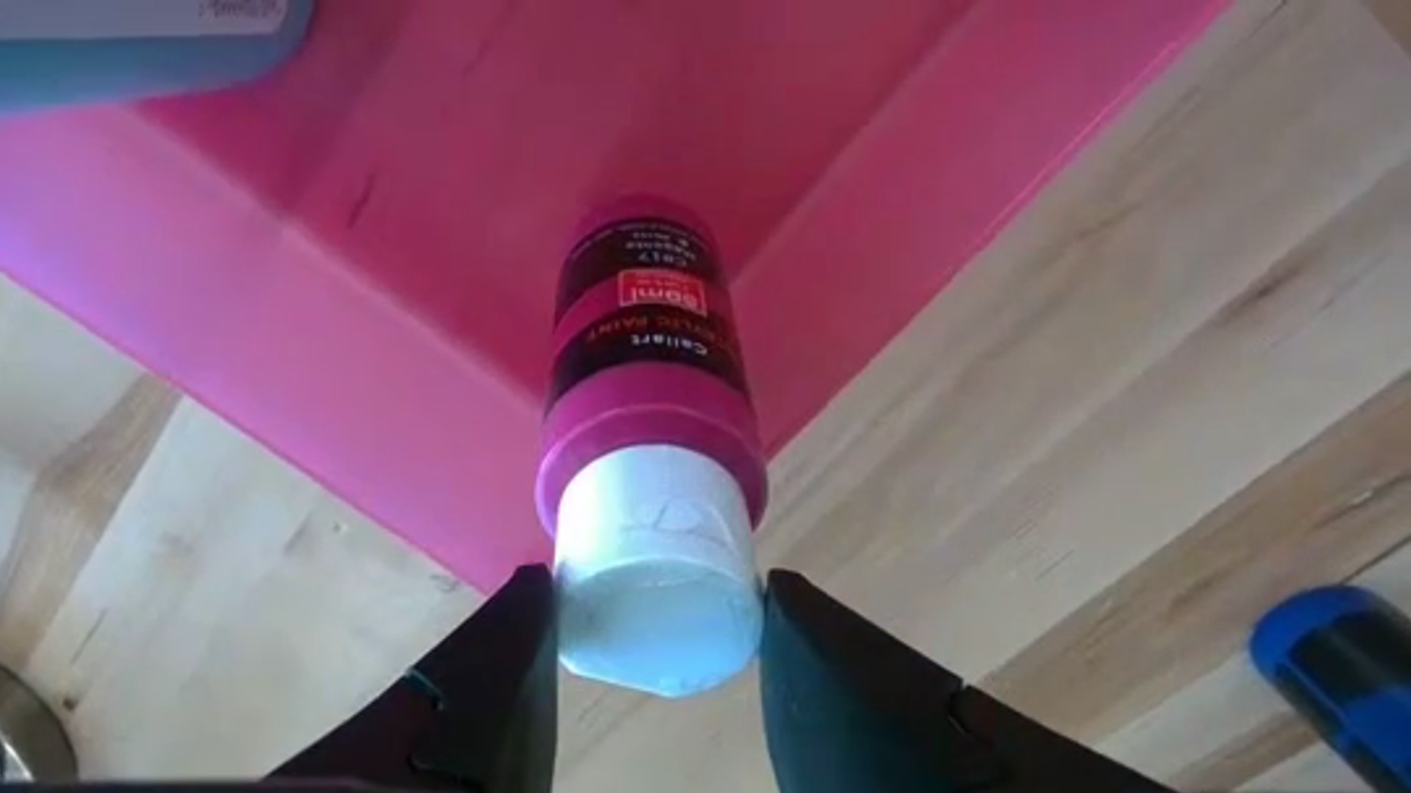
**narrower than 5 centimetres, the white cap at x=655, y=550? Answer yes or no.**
yes

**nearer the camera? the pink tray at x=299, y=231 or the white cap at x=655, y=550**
That would be the white cap.

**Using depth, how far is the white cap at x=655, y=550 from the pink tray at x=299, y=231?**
The distance is about 5.5 inches.

